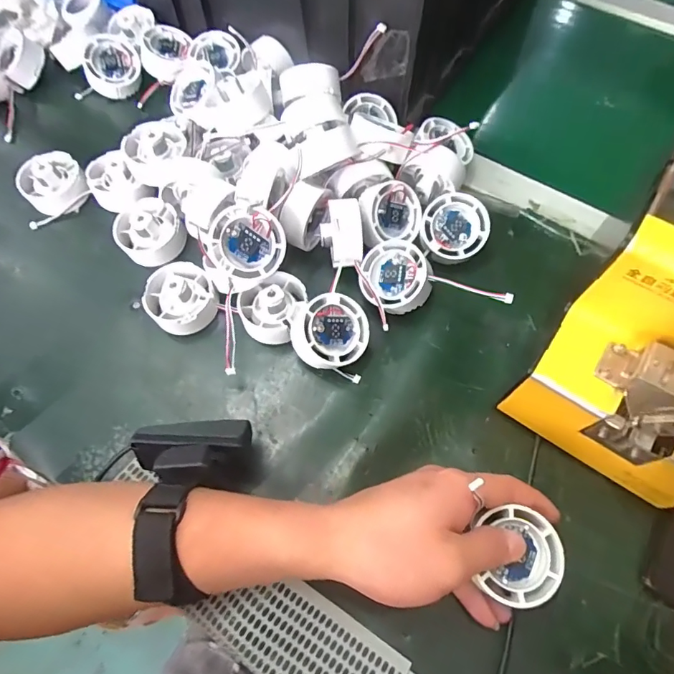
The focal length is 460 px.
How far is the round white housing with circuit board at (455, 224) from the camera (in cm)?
38.5
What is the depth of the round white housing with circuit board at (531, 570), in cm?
26.5
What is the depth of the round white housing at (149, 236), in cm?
39.5
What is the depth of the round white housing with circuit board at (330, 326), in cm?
34.7
